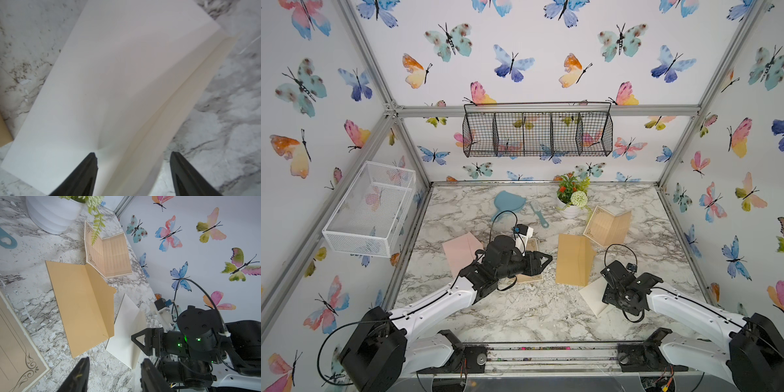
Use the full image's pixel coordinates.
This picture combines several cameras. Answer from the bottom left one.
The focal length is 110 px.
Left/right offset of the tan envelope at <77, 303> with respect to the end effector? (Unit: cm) 9.5 centimetres left.
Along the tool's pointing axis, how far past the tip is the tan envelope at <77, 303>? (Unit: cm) Approximately 19.3 centimetres.
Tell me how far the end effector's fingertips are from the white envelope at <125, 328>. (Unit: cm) Approximately 29.5 centimetres.
